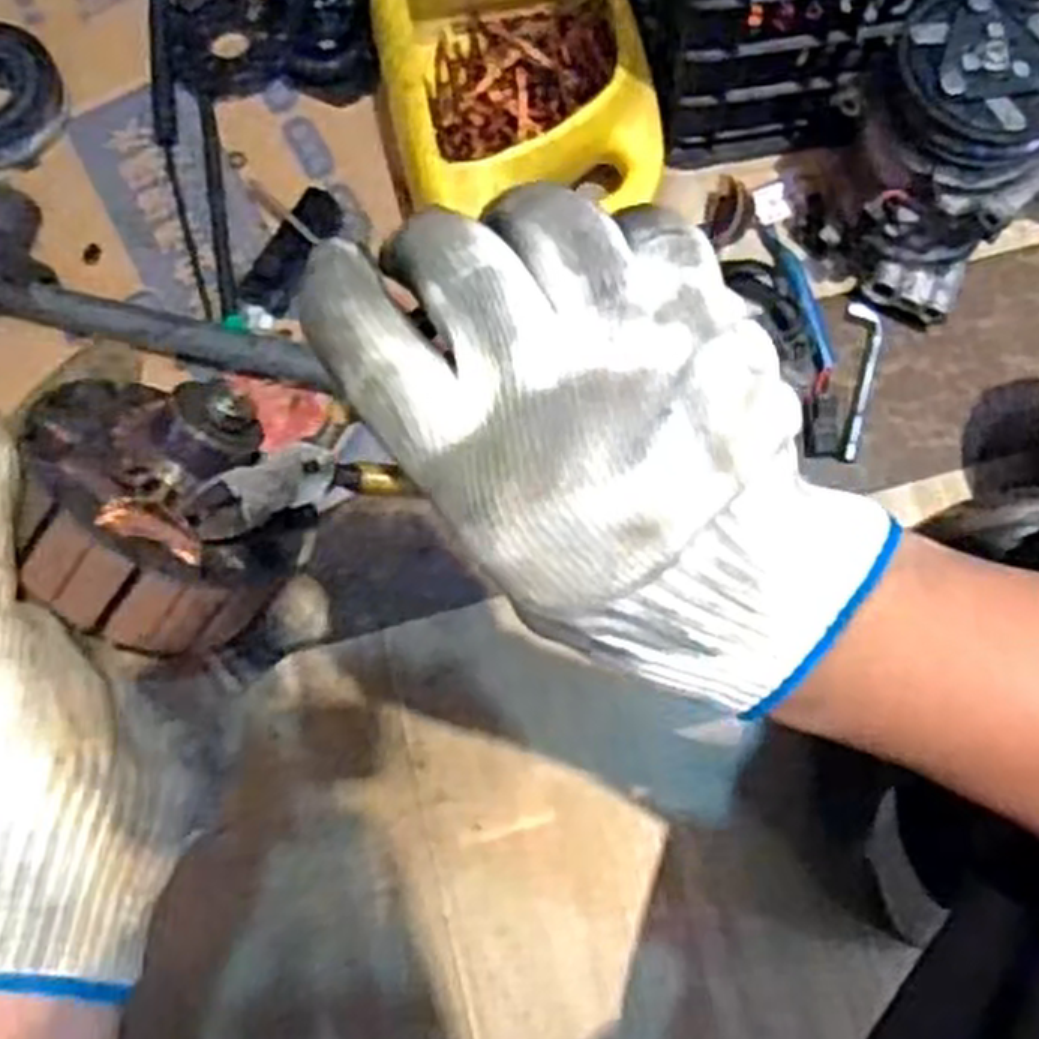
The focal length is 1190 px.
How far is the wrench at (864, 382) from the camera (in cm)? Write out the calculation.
Edge pixels: (860, 301), (852, 464)
Actual size parallel to the image plane: about 11.8 cm
Size in pixels = sqrt((860 - 852)^2 + (464 - 301)^2) = 163 px
Depth = focal length * actual size / size in pixels = 1190 * 11.8 / 163 = 86.1 cm
